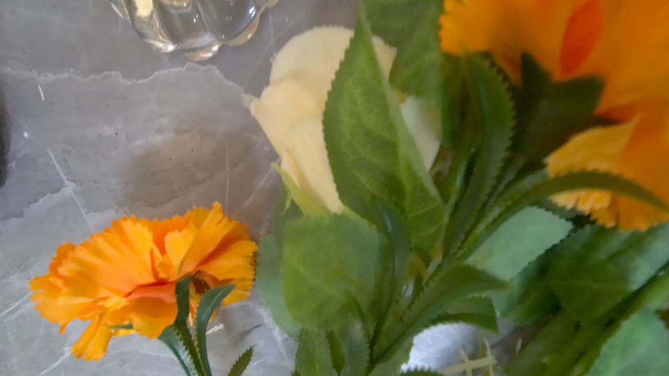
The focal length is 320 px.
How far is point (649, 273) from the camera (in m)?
0.093
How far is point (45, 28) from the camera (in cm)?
16.8
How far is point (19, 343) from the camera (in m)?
0.188
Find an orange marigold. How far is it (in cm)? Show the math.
Position in the image: (109, 280)
Edge pixels: (121, 219), (168, 325)
Size in pixels = √((168 - 121)² + (325 - 219)²) = 116 px
True size ≈ 3.9 cm
Distance from the camera = focal length × true size / size in pixels = 320 × 3.9 / 116 = 10.8 cm
